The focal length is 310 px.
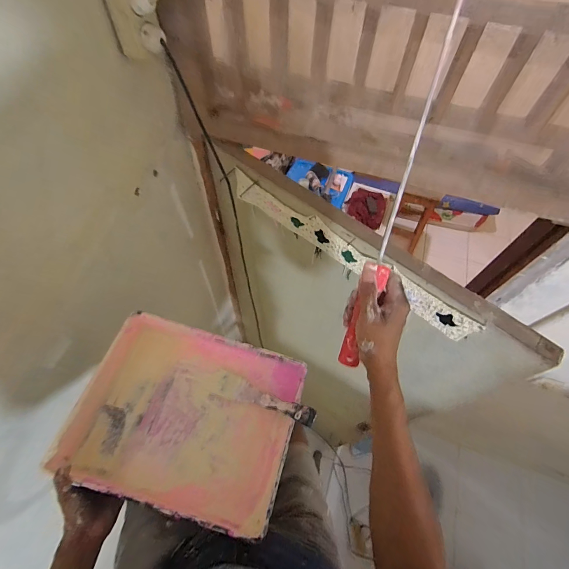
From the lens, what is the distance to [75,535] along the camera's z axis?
425 millimetres

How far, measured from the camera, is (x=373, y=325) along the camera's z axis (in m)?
0.359

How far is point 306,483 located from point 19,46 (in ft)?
2.675

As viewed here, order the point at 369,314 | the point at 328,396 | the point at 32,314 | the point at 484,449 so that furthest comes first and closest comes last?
the point at 484,449, the point at 328,396, the point at 32,314, the point at 369,314

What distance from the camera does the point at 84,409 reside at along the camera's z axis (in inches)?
20.38

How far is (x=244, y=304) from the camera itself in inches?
57.78

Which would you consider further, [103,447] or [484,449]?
[484,449]

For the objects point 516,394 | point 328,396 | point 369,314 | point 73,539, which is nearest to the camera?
point 369,314

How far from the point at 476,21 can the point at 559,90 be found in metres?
0.185

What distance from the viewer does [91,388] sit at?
523 mm

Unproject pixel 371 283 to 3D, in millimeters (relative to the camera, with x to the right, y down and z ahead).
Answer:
(104, -1, 369)

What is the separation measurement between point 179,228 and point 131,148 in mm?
272

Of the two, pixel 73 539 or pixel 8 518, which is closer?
pixel 73 539

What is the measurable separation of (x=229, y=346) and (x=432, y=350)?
16.96 inches

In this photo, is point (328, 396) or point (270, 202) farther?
point (328, 396)

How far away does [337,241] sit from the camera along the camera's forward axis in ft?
2.071

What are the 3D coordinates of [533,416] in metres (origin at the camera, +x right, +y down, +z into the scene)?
(1.291, 0.683, 1.608)

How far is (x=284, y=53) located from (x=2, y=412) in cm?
82.1

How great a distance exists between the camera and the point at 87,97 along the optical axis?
49.4 cm

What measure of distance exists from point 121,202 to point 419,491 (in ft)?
2.250

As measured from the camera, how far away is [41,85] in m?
0.434

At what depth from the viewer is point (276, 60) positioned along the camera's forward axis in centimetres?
61.7

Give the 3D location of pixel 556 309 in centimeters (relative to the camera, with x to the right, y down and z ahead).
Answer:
(71.4, 6.7, 81.7)
